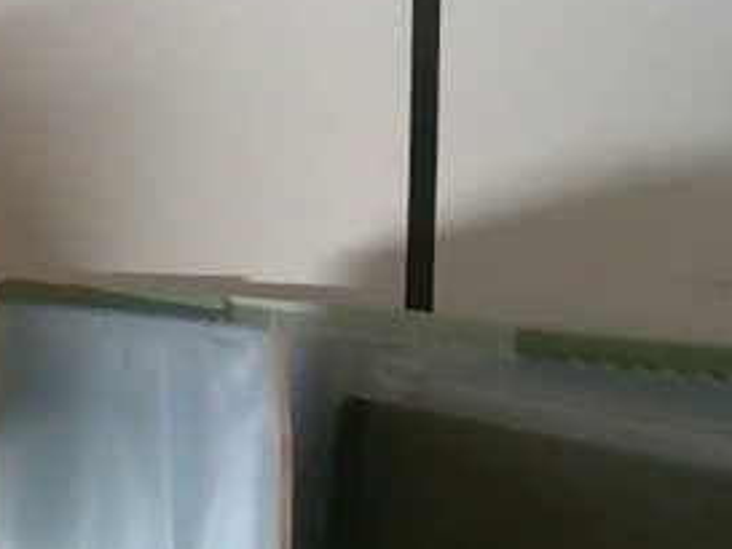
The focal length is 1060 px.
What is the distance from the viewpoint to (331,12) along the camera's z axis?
0.433 ft

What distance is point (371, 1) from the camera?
12.8 centimetres

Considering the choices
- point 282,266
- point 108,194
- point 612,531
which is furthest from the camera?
point 108,194

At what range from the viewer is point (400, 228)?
0.125 metres

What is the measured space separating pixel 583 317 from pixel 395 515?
3.1cm

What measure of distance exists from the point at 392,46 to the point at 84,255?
0.211ft

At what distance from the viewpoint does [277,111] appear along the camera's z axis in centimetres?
13.7

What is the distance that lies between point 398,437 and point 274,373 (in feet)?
0.056

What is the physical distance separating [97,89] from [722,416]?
0.346ft

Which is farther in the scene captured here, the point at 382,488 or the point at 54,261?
the point at 54,261

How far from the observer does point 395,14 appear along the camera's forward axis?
126mm

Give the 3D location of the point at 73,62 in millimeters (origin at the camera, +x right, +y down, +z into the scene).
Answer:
(-46, -33, 166)

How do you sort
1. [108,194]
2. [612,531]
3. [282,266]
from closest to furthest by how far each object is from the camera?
[612,531]
[282,266]
[108,194]

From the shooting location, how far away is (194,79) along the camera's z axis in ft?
0.484

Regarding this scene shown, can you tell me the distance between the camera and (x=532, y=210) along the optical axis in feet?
0.374

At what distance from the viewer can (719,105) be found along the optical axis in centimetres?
10.2

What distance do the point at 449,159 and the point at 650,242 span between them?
25 mm

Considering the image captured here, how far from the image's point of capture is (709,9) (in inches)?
4.05

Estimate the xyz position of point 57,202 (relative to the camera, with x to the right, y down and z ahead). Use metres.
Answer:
(-0.050, -0.012, 0.168)

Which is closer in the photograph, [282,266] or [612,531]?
[612,531]

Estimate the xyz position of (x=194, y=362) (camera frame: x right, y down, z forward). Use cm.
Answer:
(-2.3, 1.2, 14.0)

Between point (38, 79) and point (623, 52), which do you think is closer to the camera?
point (623, 52)

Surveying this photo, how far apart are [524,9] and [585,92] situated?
1.2cm
